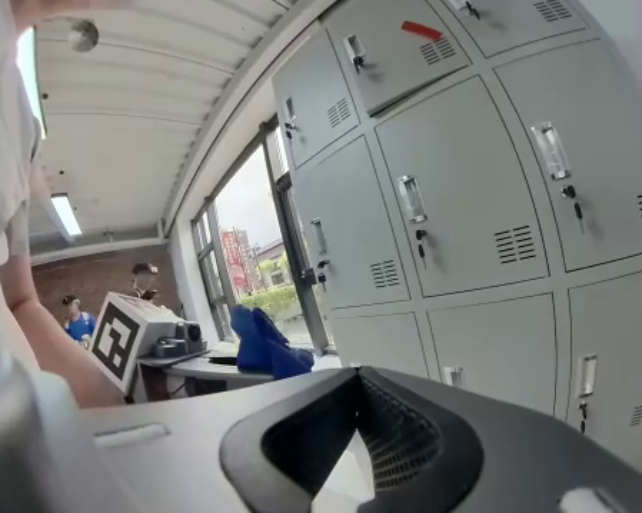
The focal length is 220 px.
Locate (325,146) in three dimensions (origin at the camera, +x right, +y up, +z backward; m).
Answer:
(0.005, 0.314, -0.582)

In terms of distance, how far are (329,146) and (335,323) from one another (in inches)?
20.50

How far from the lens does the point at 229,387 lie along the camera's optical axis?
0.490 feet

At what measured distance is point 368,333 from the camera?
0.56m

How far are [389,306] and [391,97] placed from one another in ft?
1.64

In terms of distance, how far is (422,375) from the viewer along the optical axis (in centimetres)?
45.7

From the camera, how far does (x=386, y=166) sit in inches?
18.22

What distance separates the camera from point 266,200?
2246 millimetres

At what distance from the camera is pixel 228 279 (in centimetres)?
323.3

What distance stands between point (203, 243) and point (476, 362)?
171.07 inches

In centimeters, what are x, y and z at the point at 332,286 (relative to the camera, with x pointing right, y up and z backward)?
(3.3, -8.8, -62.9)

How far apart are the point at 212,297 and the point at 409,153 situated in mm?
4217

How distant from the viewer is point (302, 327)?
2.10 metres

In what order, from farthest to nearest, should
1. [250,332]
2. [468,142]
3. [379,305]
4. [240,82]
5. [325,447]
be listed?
[240,82] → [379,305] → [468,142] → [250,332] → [325,447]

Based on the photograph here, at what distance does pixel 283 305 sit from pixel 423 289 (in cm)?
198.1

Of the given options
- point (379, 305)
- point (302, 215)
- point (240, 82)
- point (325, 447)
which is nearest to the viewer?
point (325, 447)

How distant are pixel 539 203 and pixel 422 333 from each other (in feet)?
1.21

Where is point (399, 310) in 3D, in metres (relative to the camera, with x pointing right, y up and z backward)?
(0.188, -0.132, -0.486)

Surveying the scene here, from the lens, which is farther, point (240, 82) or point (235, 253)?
point (235, 253)

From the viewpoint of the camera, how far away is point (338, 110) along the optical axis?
53.5 cm

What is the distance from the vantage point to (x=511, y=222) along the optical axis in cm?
29.7

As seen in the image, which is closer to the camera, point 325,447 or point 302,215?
point 325,447

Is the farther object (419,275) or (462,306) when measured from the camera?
(419,275)
